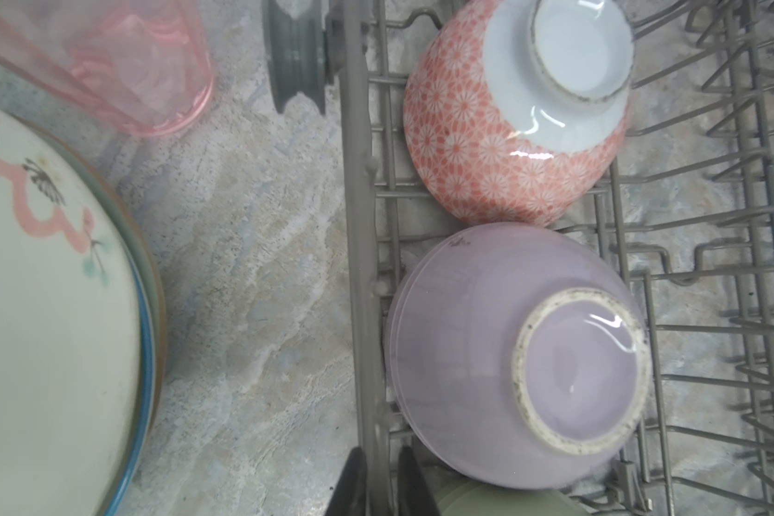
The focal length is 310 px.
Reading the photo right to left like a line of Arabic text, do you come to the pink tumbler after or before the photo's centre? after
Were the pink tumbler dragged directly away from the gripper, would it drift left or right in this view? left
